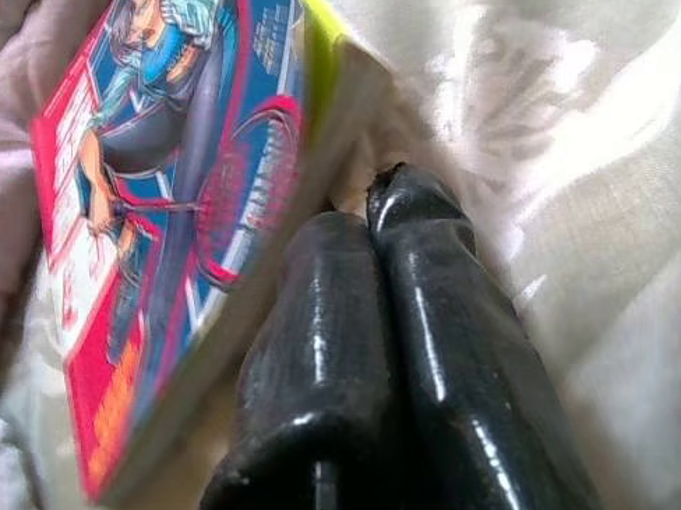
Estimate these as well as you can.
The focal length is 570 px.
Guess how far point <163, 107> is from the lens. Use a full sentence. Point <163, 107> lies at roughly 17.1 cm from the camera.
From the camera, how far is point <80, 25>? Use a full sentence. Point <80, 25> sits 29.6 cm from the camera.
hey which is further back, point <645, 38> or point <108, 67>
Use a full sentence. For point <645, 38> versus point <108, 67>, the deeper object is point <108, 67>.
